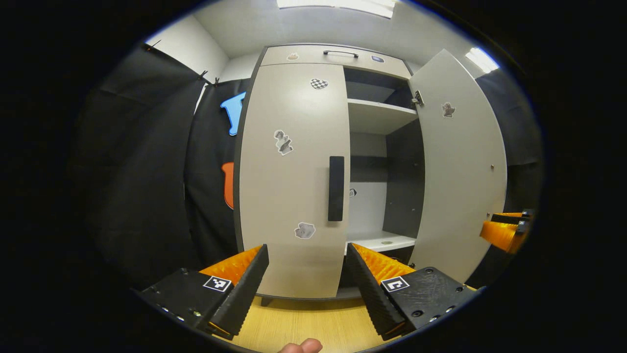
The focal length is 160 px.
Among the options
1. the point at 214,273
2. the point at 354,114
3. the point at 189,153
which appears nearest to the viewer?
the point at 214,273

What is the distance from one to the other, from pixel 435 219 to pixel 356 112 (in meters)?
0.389

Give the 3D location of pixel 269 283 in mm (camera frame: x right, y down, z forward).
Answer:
(-109, 299, 304)

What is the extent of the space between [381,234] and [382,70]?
0.644 metres

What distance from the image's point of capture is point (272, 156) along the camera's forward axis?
309mm

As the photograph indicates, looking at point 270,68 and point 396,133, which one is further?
point 396,133

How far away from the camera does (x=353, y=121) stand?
0.467 meters

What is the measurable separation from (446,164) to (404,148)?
219mm

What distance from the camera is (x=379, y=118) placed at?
41.8cm

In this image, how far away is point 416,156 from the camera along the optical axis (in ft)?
1.300

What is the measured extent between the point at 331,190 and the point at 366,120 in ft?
1.053

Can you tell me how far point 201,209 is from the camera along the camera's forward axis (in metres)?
0.663

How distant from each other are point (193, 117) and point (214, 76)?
0.405m

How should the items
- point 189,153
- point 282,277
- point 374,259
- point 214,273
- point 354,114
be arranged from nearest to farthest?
point 214,273 < point 374,259 < point 282,277 < point 354,114 < point 189,153

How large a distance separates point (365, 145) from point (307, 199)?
16.56 inches

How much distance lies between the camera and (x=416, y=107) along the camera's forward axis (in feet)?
1.112

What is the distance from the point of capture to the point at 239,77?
2.458ft

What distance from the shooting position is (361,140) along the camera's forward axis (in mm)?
601

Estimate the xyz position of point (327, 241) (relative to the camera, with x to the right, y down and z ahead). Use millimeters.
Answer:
(32, 153, 310)

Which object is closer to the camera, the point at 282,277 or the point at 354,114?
the point at 282,277

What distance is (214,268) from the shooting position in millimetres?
80

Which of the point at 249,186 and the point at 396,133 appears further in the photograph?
the point at 396,133

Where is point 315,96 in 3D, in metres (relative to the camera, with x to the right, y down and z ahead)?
(0.007, -0.216, 0.315)
